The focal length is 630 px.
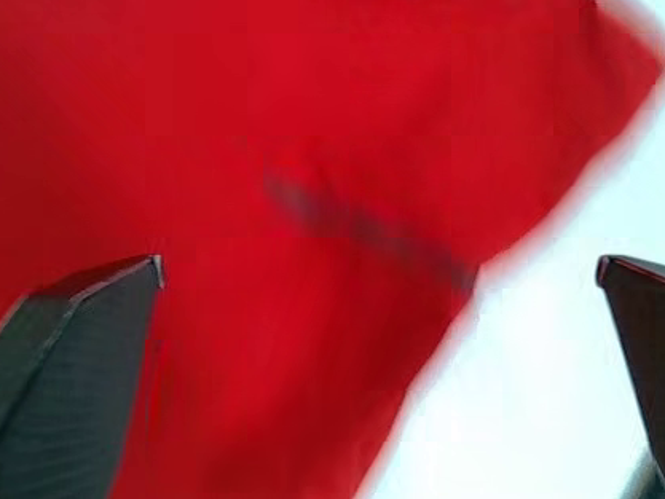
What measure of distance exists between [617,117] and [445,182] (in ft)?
0.203

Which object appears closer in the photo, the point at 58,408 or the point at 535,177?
the point at 58,408

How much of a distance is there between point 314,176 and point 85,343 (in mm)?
104

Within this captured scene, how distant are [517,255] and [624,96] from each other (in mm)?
62

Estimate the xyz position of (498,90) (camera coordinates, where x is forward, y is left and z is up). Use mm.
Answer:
(182, -49, 48)

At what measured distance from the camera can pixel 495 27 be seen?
182 millimetres

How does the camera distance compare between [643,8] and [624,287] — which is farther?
[643,8]

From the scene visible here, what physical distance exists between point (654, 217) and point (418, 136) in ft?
0.275

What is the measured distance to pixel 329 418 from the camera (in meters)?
0.172

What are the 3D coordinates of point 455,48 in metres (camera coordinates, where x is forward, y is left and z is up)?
(0.180, -0.036, 0.059)

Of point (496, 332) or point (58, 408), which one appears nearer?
point (58, 408)

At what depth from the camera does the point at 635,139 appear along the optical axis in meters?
0.195

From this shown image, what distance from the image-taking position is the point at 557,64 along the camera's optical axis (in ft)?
0.607

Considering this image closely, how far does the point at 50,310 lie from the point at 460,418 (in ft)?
0.452

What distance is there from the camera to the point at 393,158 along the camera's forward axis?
0.176 metres

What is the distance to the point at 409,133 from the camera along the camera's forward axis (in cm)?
17.8

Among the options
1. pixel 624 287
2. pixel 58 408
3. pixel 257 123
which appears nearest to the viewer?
pixel 58 408

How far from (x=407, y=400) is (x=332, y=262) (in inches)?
1.76

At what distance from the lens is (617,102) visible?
18.9 cm

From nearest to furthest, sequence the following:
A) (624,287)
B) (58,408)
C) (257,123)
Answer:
(58,408) → (624,287) → (257,123)

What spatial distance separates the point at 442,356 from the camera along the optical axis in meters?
0.182

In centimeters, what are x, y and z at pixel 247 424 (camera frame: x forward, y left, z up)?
(16.6, 2.2, -4.5)

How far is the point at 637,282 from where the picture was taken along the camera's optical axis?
92mm
